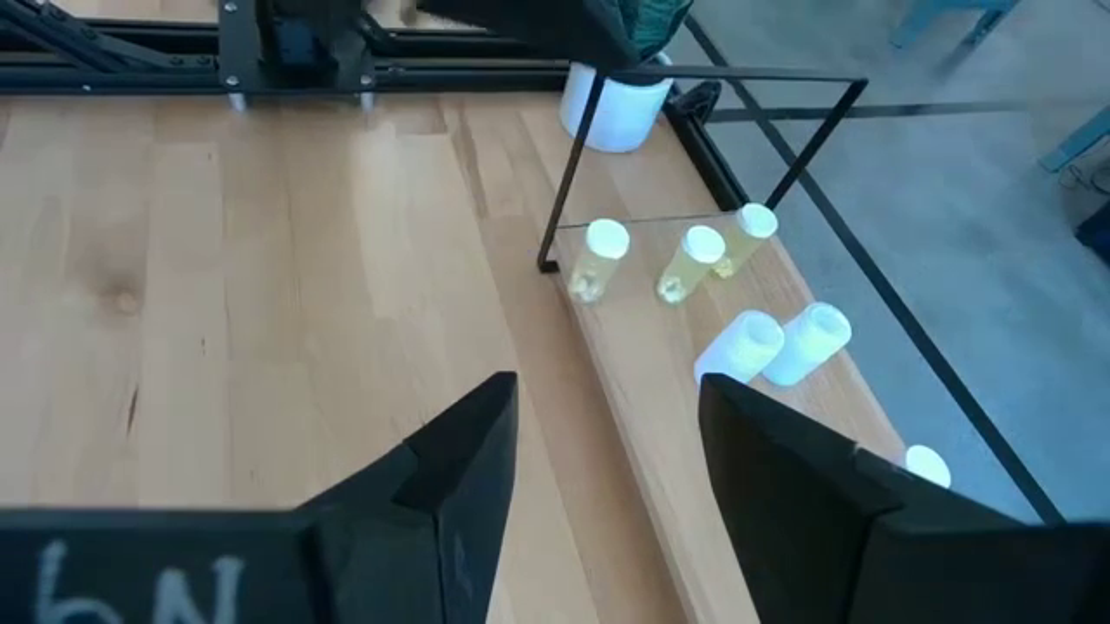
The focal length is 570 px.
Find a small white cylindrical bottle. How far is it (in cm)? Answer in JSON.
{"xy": [819, 330], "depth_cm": 34.7}
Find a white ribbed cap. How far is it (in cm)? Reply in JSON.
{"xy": [703, 243], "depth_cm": 36.7}
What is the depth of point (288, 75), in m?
0.485
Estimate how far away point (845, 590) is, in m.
0.062
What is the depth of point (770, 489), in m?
0.077
